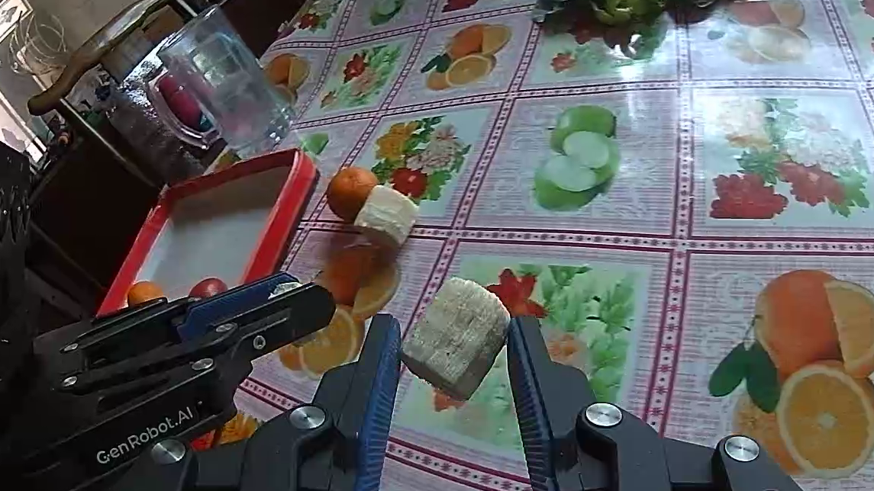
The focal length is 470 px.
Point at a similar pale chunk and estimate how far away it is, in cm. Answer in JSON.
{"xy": [453, 348], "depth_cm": 11.4}
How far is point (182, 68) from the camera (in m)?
0.393
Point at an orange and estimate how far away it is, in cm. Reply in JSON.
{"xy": [830, 413], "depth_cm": 12.2}
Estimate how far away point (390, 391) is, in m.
0.101
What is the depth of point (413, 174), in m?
0.321
